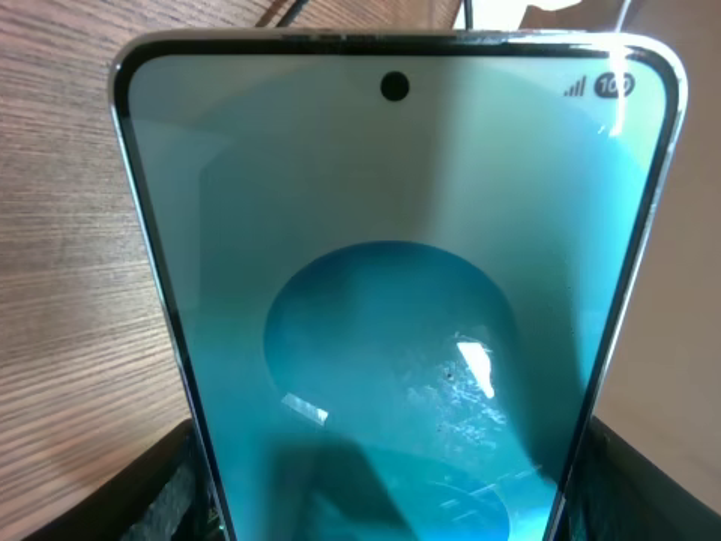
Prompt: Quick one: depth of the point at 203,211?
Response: About 7.4 cm

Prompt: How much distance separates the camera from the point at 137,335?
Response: About 25.1 cm

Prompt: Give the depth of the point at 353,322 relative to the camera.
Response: About 8.1 cm

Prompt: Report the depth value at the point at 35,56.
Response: About 14.6 cm

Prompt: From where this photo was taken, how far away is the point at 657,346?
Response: About 67.6 cm

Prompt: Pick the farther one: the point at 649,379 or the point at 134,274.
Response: The point at 649,379

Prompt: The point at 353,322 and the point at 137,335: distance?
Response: About 20.4 cm

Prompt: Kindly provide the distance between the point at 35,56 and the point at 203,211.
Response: About 11.4 cm

